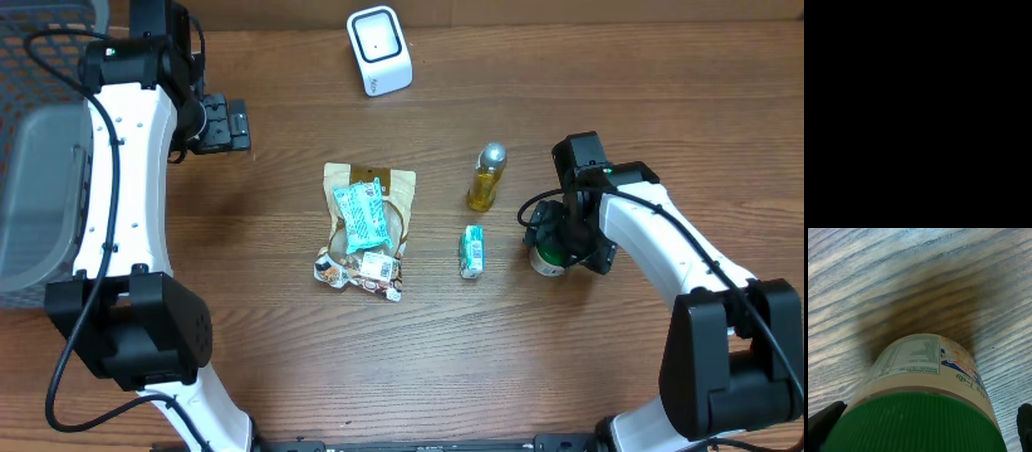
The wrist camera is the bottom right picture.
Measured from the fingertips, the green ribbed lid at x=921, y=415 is 0.035 m away.
